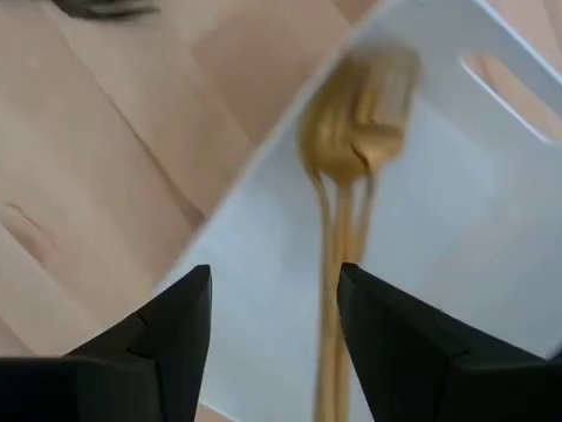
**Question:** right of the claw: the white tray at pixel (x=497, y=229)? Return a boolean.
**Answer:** True

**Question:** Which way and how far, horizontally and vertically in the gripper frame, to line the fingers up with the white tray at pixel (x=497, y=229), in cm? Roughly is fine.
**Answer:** Right by 14 centimeters and down by 3 centimeters

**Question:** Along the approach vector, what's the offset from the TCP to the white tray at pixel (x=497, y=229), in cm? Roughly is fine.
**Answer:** 11 centimeters

